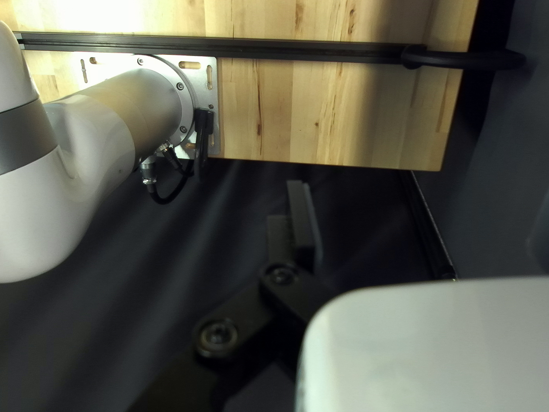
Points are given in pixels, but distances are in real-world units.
What distance separates pixel 485,336 from pixel 514,63? Tell me briefly.
Around 442 mm.
I'd like to know the distance between pixel 325,359 and pixel 241,134. Tell me briefly.
About 479 mm.
Is pixel 485,336 nearer to the point the photo was taken from than pixel 435,106?
Yep.
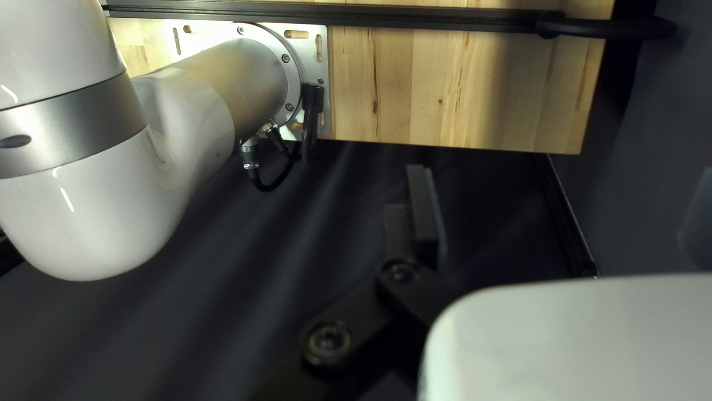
What distance separates pixel 135,21 from pixel 283,82? Tell me briefly.
Around 192 mm.
I'd like to know the distance between pixel 378,70 and pixel 654,15. Tell me briefly.
About 319 mm.
Is pixel 534,263 nearer to the point the photo was taken from than pixel 135,21?
Nope.
